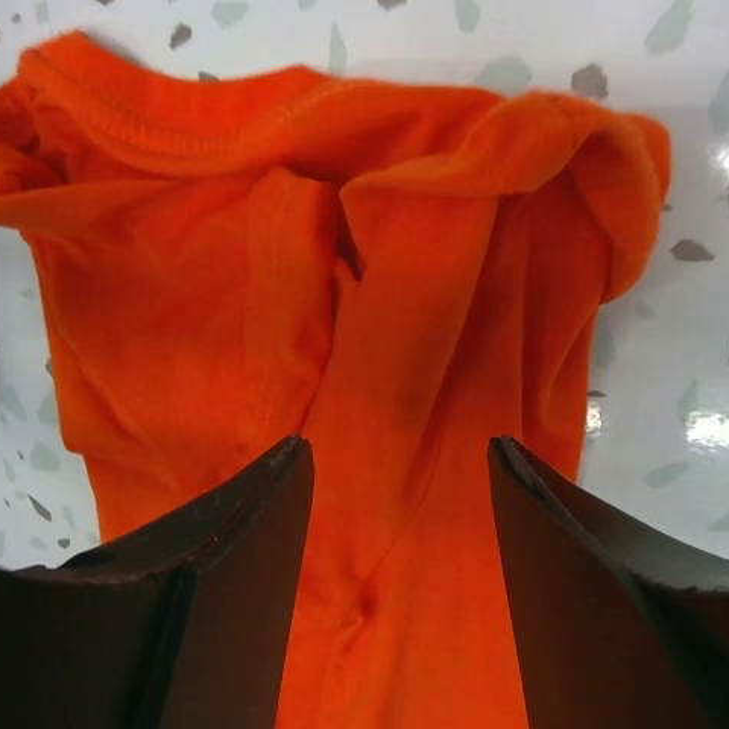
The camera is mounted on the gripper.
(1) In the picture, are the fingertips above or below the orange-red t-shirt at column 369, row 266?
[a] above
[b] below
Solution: [b] below
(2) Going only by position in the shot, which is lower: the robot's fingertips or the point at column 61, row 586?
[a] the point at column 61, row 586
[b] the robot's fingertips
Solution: [a] the point at column 61, row 586
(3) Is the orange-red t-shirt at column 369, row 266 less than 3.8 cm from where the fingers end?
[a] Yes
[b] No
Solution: [b] No
